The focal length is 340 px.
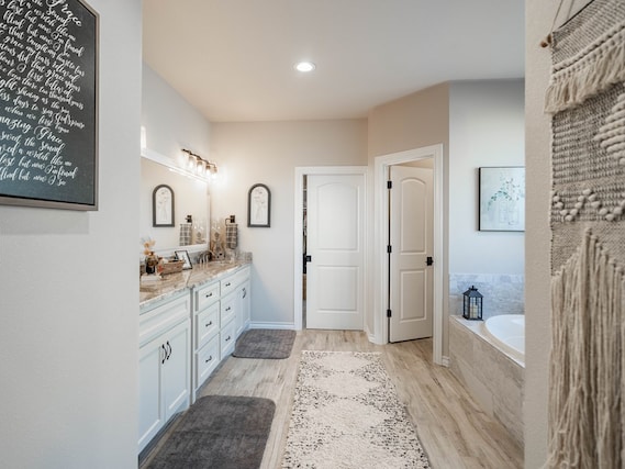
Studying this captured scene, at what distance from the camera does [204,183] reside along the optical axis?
13.2ft

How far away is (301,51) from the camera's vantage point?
259 centimetres

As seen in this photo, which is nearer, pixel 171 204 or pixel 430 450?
pixel 430 450

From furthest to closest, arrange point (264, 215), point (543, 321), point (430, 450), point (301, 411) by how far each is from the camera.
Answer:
point (264, 215)
point (301, 411)
point (430, 450)
point (543, 321)

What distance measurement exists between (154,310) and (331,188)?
284 centimetres

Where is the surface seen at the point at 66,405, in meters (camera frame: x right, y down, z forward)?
(-0.80, 0.56, 1.07)

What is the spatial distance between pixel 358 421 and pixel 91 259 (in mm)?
1906

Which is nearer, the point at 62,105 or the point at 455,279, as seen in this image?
the point at 62,105

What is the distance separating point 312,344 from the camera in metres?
3.75

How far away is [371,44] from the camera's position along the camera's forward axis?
2510 millimetres

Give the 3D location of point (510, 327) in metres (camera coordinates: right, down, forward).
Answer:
(1.65, 0.78, 2.92)

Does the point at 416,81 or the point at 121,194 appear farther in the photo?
the point at 416,81

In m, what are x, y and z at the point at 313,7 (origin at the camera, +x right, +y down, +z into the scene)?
(0.00, -1.40, 2.08)

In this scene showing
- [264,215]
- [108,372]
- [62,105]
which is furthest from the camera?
[264,215]

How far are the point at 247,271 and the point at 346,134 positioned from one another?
208 centimetres

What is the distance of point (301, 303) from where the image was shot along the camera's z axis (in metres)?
4.25

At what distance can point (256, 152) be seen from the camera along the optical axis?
4.26 meters

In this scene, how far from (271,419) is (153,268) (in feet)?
4.71

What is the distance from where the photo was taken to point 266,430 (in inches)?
83.8

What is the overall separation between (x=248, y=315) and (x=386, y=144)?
8.54 ft

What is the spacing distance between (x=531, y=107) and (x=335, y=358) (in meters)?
2.95

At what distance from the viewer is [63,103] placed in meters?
1.02

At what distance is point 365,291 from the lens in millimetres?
4229
